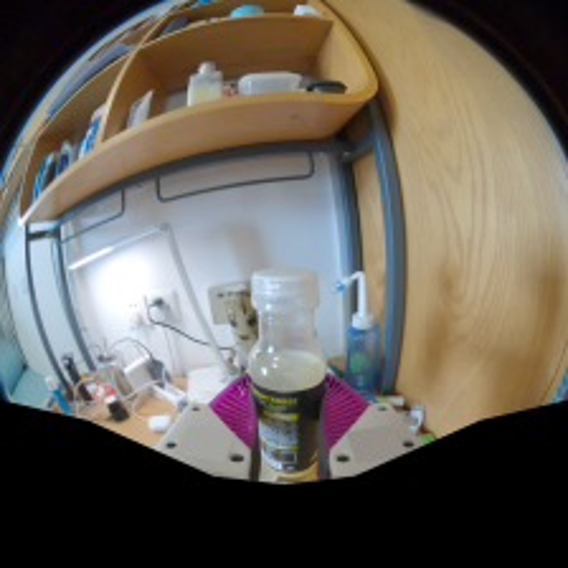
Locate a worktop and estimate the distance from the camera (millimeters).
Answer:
(128, 406), 383 millimeters

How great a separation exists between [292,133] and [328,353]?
0.540 metres

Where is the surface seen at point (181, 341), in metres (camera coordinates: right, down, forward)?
(-0.281, 0.157, 0.537)

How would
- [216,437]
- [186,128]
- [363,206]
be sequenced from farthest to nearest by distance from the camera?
[363,206]
[186,128]
[216,437]

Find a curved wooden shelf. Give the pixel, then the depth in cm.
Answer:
(216, 128), 25.1 cm

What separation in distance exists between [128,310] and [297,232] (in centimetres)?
50.7

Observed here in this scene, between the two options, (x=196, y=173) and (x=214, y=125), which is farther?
(x=196, y=173)

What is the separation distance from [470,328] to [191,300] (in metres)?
0.488

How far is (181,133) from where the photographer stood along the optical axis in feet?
0.766

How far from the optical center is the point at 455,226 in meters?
0.202

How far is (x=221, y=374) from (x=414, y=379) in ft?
1.445

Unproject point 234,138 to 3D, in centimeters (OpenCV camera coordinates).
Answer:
(-8.3, -23.7, 29.9)

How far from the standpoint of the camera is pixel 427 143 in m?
0.201

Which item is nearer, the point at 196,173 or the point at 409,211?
the point at 409,211

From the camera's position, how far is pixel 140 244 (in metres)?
0.470

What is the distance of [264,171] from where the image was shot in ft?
1.534

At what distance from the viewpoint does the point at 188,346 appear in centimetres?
54.2

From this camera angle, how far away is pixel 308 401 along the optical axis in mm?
100

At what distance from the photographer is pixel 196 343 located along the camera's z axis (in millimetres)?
543

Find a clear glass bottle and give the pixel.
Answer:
(287, 381)
